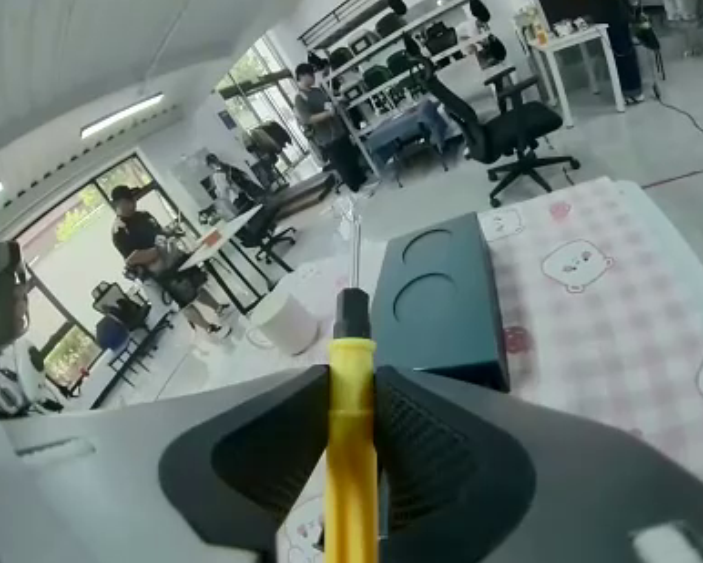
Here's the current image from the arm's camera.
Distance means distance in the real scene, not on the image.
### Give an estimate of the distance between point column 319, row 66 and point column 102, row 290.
4.32 metres.

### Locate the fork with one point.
Not in frame.

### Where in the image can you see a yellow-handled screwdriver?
column 348, row 461

